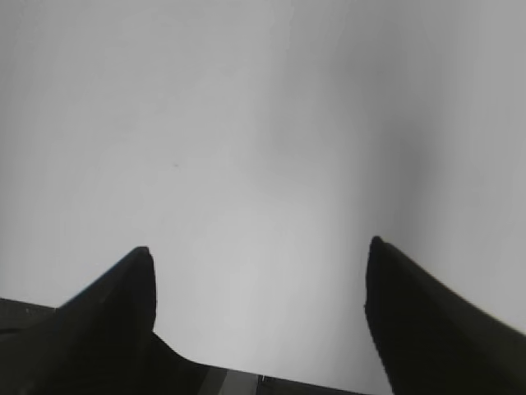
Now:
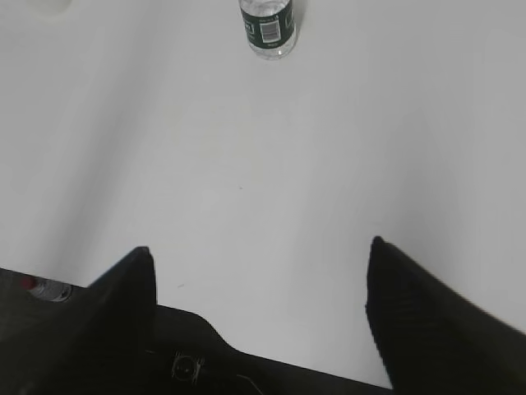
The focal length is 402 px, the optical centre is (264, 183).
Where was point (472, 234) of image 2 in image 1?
[469, 217]
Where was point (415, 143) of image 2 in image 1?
[405, 92]
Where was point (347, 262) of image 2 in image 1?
[314, 257]
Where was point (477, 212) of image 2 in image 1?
[478, 188]
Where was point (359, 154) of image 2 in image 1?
[330, 110]
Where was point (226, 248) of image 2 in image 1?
[165, 245]
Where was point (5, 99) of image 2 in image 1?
out of view
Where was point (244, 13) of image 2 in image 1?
out of view
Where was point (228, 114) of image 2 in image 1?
[149, 54]
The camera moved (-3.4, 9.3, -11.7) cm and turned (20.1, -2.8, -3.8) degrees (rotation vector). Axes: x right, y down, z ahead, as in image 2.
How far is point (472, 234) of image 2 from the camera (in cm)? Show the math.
Same point in image 1: (469, 217)
Lens distortion: small
Corrected for the turn = (469, 217) rotated by (-20.1, 2.8, 3.8) degrees = (510, 390)
Parallax in y = 390 − 234 = 156 px
Pixels from centre = 390 − 183 = 207 px
Depth = (focal length × move down − pixels from centre × move ahead) / parallax = (402 × 9.3 − 207 × (-11.7)) / 156 = (3738.6 − (-2421.9)) / 156 = 6160.5 / 156 = 39.5 cm
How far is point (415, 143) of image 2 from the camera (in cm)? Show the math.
Same point in image 1: (405, 92)
Lens distortion: small
Corrected for the turn = (405, 92) rotated by (-20.1, 2.8, 3.8) degrees = (427, 245)
Parallax in y = 245 − 143 = 102 px
Pixels from centre = 245 − 183 = 62 px
Depth = (focal length × move down − pixels from centre × move ahead) / parallax = (402 × 9.3 − 62 × (-11.7)) / 102 = (3738.6 − (-725.4)) / 102 = 4464 / 102 = 43.8 cm
